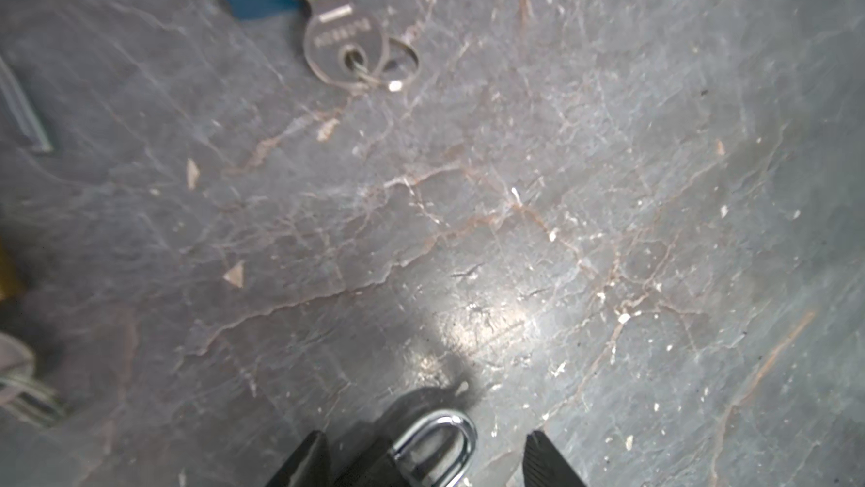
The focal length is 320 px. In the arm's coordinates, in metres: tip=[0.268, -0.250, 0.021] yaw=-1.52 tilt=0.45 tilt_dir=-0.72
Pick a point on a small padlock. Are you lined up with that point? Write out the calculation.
Small padlock: at (437, 456)
Spot straight below the gripper: (409, 427)
Offset right in the picture: about 0.010 m
Offset up in the picture: about -0.013 m
Picture right, in the arm's axes = (cos(yaw), sin(yaw)) = (cos(-1.52), sin(-1.52)) = (0.051, -0.999)
Picture up, in the arm's axes = (-sin(yaw), cos(yaw)) = (0.999, 0.051)
Move = offset right * picture right + offset up * picture up = 0.010 * (0.051, -0.999) + (-0.013) * (0.999, 0.051) = (-0.012, -0.011) m
New position = tip + move = (0.268, -0.250) + (-0.012, -0.011) = (0.256, -0.261) m
Distance to move = sqrt((-0.012)^2 + (-0.011)^2) = 0.016 m
Lined up (within 0.02 m)? 0.016 < 0.02, so yes
